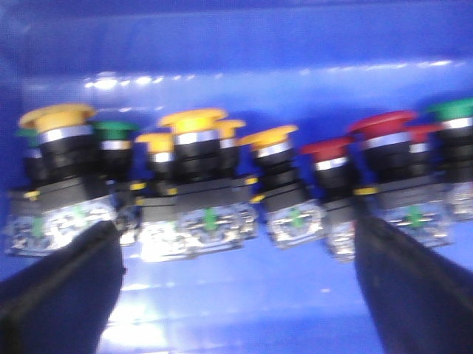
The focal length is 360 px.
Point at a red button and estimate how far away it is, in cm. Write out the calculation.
Position in the image: (388, 123)
Opposite edges: (380, 114), (385, 134)
Size in the image = sqrt((385 - 380)^2 + (134 - 114)^2) = 21 px
True size: about 1.1 cm
Depth = focal length * true size / size in the image = 360 * 1.1 / 21 = 18.9 cm
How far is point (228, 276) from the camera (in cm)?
25.1
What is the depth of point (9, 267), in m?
0.222
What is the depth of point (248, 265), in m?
0.252
